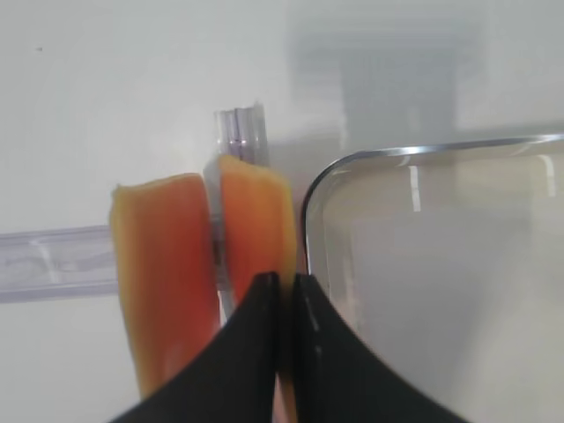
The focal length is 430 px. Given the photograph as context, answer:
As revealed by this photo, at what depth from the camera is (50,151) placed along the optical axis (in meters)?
0.212

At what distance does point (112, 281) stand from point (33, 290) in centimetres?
4.2

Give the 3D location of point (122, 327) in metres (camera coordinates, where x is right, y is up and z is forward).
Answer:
(-0.084, -0.071, 0.227)

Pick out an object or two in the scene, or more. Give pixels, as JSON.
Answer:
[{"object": "cheese", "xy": [256, 221]}]

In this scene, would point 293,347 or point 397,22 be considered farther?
point 397,22

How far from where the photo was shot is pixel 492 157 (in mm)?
203

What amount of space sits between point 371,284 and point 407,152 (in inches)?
2.70

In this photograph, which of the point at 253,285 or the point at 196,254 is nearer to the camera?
the point at 253,285

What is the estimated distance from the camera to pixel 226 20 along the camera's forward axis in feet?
0.641

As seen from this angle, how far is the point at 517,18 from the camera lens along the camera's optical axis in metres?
0.187

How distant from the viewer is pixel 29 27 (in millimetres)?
202

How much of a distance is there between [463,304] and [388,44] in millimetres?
131

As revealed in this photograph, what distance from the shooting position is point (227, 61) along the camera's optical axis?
199 mm

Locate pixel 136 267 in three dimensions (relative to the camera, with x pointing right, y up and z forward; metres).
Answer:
(-0.041, -0.021, 0.120)

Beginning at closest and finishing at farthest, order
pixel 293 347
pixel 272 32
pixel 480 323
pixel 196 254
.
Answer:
pixel 293 347 → pixel 196 254 → pixel 272 32 → pixel 480 323

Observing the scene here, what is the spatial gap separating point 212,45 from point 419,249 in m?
0.138

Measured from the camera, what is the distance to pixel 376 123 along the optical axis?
0.199m

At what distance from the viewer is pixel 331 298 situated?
0.717 feet
